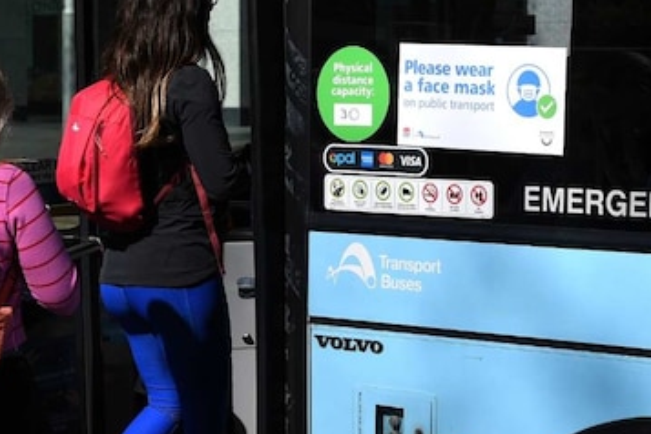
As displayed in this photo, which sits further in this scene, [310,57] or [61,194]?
[61,194]

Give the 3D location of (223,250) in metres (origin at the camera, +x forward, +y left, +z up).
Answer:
(5.87, 0.33, -0.11)

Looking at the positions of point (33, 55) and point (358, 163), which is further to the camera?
point (33, 55)

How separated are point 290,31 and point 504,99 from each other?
1.99ft

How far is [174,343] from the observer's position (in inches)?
210

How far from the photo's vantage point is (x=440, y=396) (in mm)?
3914

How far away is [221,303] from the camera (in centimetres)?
539

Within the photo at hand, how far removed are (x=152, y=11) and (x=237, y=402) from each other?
1818mm

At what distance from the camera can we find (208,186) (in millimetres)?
5110

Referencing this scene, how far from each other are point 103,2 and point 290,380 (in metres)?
2.23

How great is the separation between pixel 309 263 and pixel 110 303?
1394 mm

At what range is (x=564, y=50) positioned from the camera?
3721 mm

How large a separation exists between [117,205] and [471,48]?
1.70m

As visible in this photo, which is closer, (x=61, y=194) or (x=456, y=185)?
(x=456, y=185)

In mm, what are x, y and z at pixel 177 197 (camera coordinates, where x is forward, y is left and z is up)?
(5297, 427, 55)

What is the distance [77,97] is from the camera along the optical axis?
532cm

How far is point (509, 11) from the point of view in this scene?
380 centimetres

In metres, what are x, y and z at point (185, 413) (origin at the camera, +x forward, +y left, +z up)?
(5.36, 0.41, -0.58)

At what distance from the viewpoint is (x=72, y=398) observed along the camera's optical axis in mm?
5947

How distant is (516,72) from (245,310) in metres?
2.89

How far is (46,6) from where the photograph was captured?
5.93m
